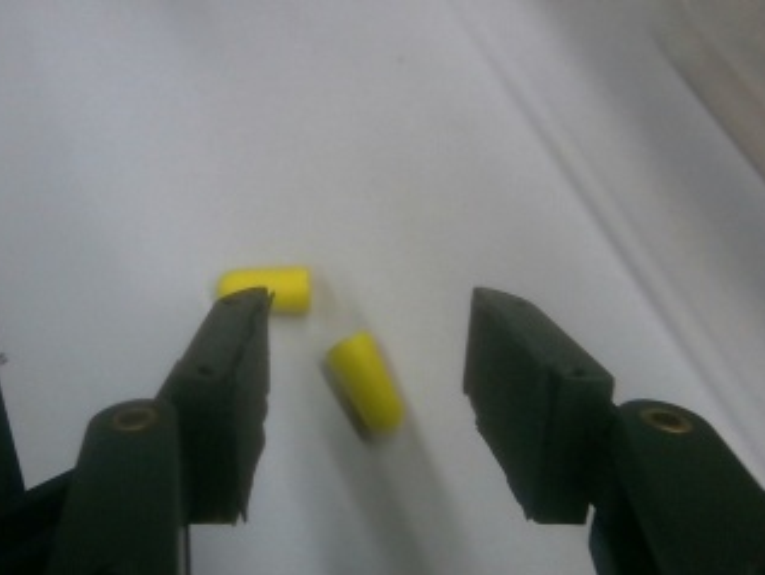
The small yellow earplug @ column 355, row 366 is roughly 1 cm across.
